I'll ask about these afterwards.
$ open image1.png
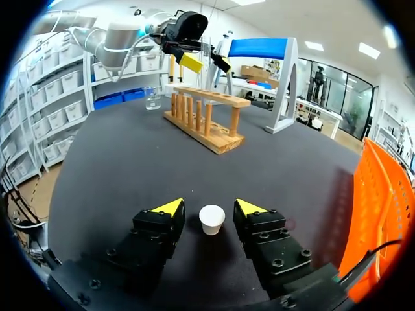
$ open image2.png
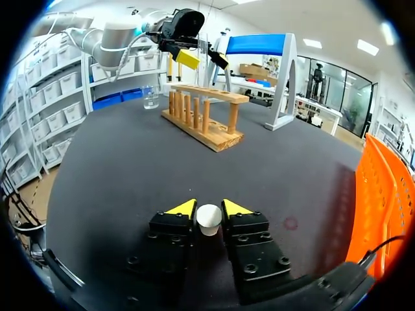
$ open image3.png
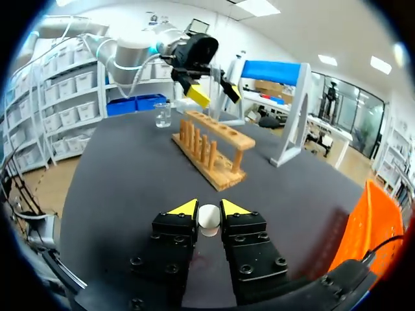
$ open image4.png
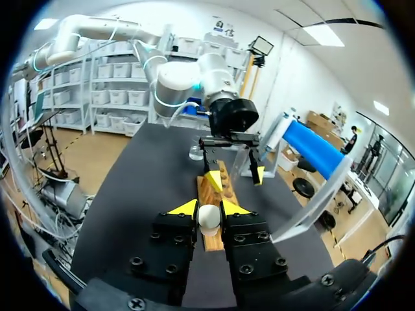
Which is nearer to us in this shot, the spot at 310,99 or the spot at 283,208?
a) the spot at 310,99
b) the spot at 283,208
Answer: b) the spot at 283,208
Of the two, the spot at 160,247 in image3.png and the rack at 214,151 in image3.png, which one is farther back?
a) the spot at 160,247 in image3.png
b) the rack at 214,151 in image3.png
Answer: b) the rack at 214,151 in image3.png
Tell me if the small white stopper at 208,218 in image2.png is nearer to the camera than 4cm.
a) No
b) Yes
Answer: a) No
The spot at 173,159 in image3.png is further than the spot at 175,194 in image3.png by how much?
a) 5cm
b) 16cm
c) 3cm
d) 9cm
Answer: d) 9cm
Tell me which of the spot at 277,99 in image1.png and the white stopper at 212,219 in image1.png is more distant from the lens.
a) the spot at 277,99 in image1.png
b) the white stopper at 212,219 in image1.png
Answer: a) the spot at 277,99 in image1.png
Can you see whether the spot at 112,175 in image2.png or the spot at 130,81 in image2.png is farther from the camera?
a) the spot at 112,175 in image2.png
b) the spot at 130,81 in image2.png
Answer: b) the spot at 130,81 in image2.png
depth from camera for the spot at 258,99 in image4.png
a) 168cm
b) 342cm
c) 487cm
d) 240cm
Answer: d) 240cm
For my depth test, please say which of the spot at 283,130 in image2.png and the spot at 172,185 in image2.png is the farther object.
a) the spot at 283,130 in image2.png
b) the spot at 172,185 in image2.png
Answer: a) the spot at 283,130 in image2.png
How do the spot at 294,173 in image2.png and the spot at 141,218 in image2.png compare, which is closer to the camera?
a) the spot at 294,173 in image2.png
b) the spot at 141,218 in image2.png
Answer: b) the spot at 141,218 in image2.png
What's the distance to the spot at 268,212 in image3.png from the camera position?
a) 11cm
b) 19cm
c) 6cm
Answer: b) 19cm
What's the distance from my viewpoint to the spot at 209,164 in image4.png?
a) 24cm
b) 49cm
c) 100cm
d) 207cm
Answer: a) 24cm
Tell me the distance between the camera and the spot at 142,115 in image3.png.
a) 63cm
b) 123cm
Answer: a) 63cm
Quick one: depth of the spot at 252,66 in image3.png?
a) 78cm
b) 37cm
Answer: b) 37cm
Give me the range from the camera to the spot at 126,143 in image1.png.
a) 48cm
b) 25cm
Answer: b) 25cm
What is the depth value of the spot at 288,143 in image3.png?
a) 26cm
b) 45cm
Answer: b) 45cm
